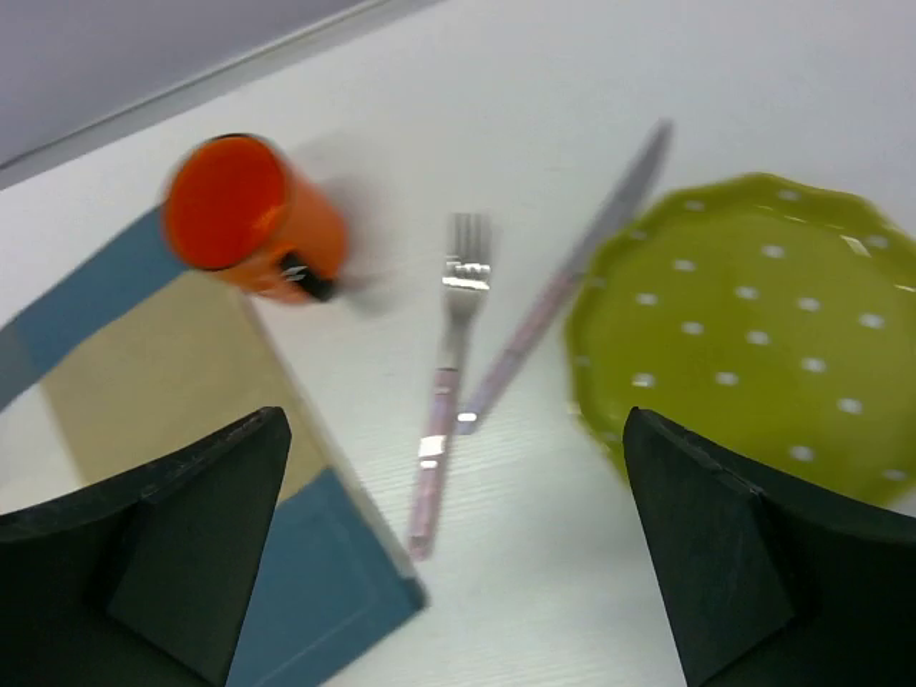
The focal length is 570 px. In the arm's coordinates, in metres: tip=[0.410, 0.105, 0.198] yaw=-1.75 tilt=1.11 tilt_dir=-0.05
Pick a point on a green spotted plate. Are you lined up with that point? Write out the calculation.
Green spotted plate: at (759, 329)
Going straight down, the gripper lands at: (543, 453)
Error right in the image ≈ 0.123 m
Error up in the image ≈ 0.064 m
Image right, in the arm's axes = (cos(yaw), sin(yaw)) = (cos(-1.75), sin(-1.75)) = (-0.178, -0.984)
Image up, in the arm's axes = (-sin(yaw), cos(yaw)) = (0.984, -0.178)
Move = error right × image right + error up × image up = 0.123 × (-0.178, -0.984) + 0.064 × (0.984, -0.178) = (0.041, -0.132) m
Target = tip + move = (0.410, 0.105) + (0.041, -0.132) = (0.451, -0.027) m
Length of the move = √(0.041² + (-0.132)²) = 0.138 m
Lined up (within 0.02 m)? 0.138 ≥ 0.02, so no
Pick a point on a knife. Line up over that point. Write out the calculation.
Knife: at (538, 318)
Going straight down, the gripper lands at: (543, 453)
Error right in the image ≈ 0.000 m
Error up in the image ≈ 0.082 m
Image right, in the arm's axes = (cos(yaw), sin(yaw)) = (cos(-1.75), sin(-1.75)) = (-0.178, -0.984)
Image up, in the arm's axes = (-sin(yaw), cos(yaw)) = (0.984, -0.178)
Move = error right × image right + error up × image up = 0.000 × (-0.178, -0.984) + 0.082 × (0.984, -0.178) = (0.081, -0.015) m
Target = tip + move = (0.410, 0.105) + (0.081, -0.015) = (0.491, 0.090) m
Length of the move = √(0.081² + (-0.015)²) = 0.082 m
Lined up before the move (within 0.02 m)? 0.082 ≥ 0.02, so no
